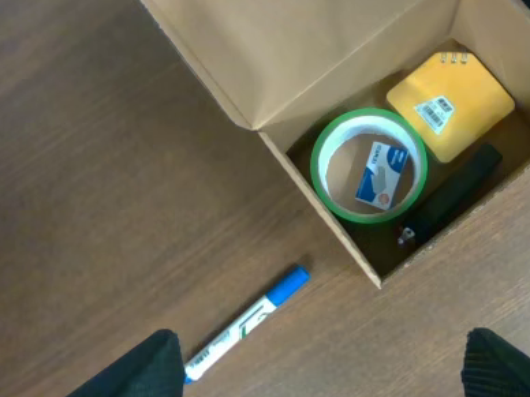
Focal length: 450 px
How far off are the gripper fingertips from the green tape roll? (Unit: cm)
Answer: Approximately 27.7 centimetres
What's the left-right separation from the fingertips to the blue-capped marker? (Unit: cm)
Answer: 2.7 centimetres to the left
